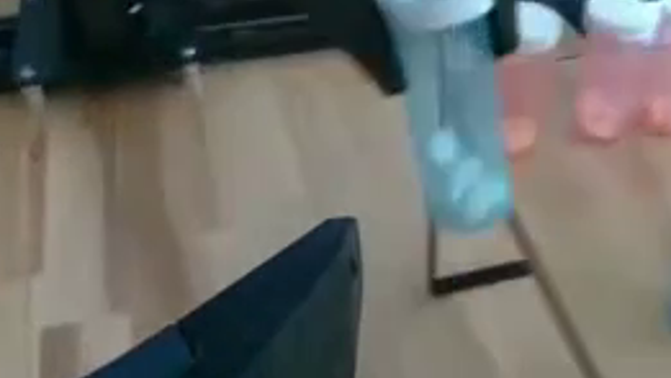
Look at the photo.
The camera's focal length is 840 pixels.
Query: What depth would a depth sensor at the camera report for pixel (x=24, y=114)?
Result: Around 61.3 centimeters
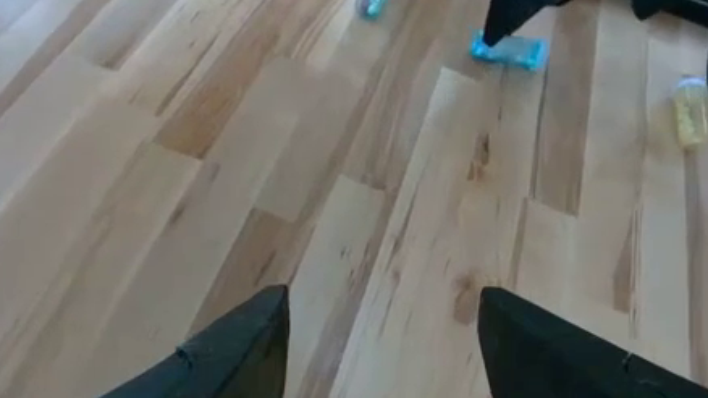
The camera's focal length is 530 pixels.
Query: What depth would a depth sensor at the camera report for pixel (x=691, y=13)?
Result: Around 55.3 centimeters
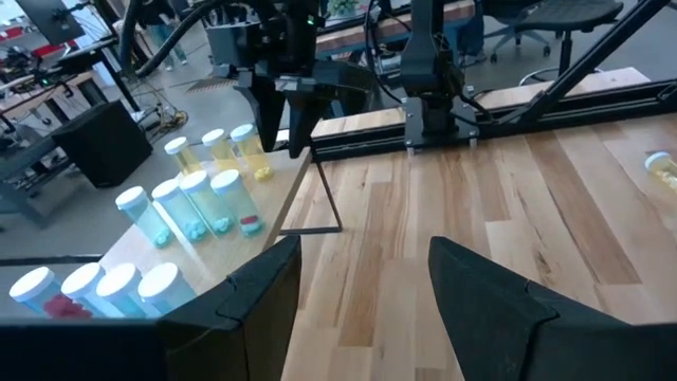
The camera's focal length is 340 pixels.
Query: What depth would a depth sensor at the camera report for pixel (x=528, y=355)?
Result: Around 6.1 centimeters
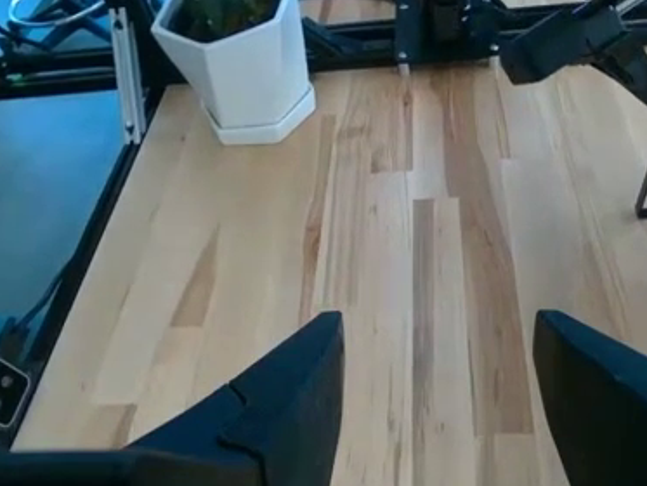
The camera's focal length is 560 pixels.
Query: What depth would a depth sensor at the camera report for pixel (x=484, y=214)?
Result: Around 51.5 centimeters
